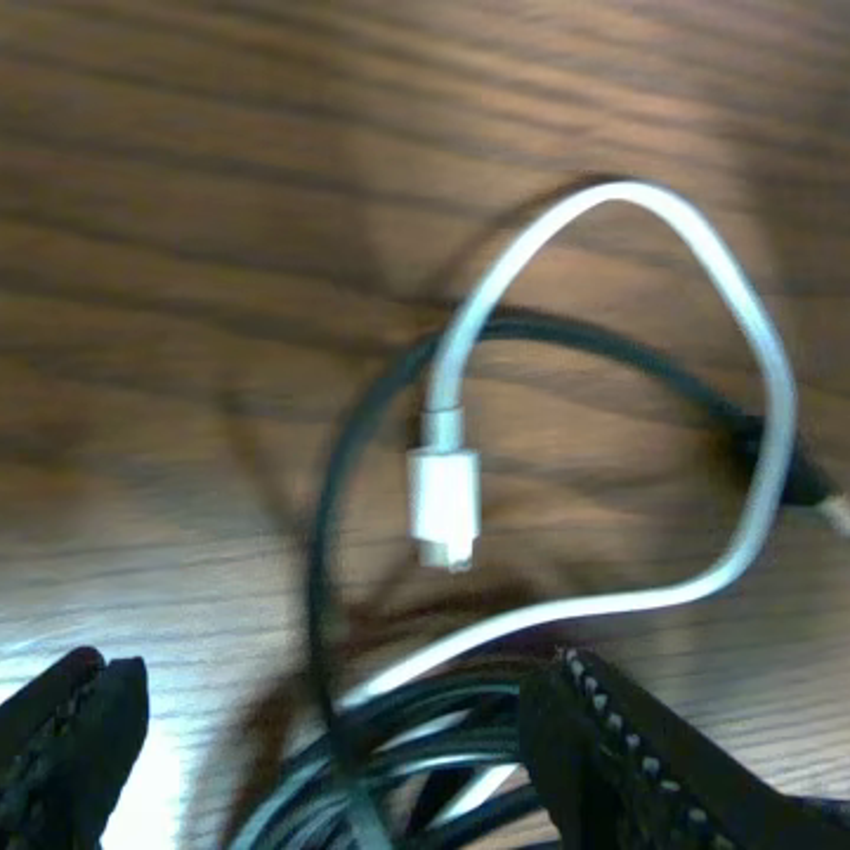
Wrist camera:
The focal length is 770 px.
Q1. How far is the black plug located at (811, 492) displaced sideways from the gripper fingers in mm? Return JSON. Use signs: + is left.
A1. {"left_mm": -111}

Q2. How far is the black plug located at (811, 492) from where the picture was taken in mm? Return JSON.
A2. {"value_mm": 177}

